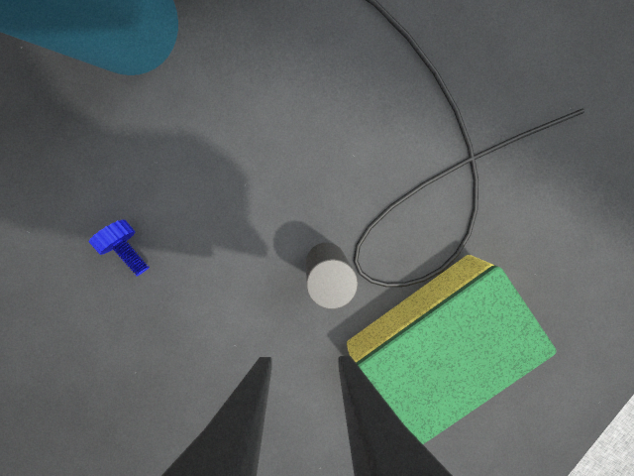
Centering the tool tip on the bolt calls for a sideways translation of 11.5 cm to the left.
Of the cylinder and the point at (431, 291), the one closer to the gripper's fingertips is the cylinder.
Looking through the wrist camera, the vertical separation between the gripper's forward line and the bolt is 3.5 cm up.
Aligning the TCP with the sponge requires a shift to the right.
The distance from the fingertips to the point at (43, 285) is 20.3 cm.
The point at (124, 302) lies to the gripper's left.
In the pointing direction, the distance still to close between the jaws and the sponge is 6.2 cm.
